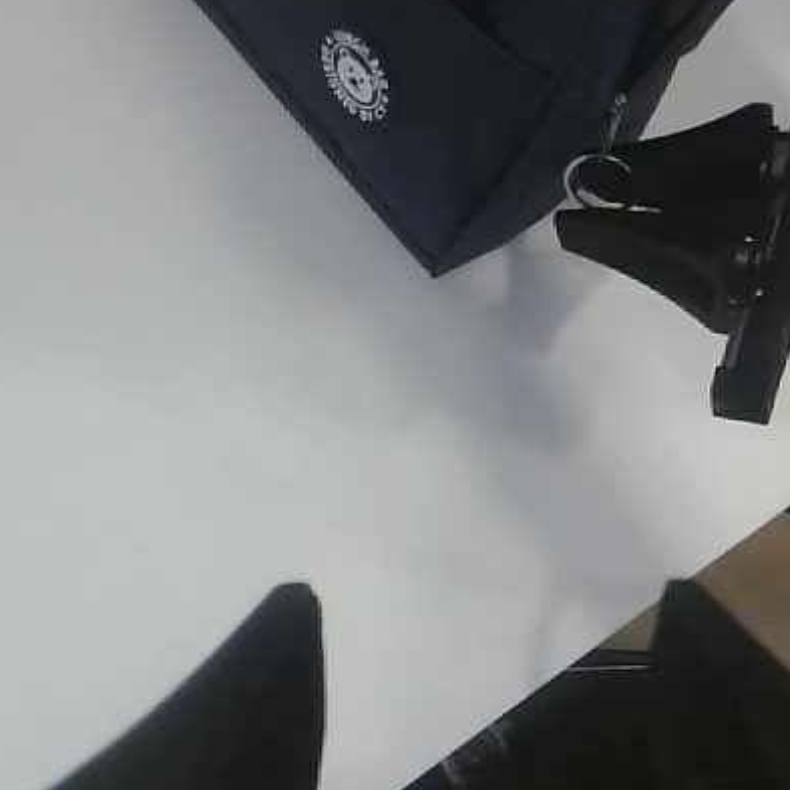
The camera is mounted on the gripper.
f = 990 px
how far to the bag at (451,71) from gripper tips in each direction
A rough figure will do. left 11 millimetres, up 54 millimetres, forward 251 millimetres
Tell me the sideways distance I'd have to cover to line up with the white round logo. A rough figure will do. left 47 millimetres
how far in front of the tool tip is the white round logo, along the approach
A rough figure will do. approximately 289 millimetres
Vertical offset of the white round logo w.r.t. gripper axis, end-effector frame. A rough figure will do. up 49 millimetres
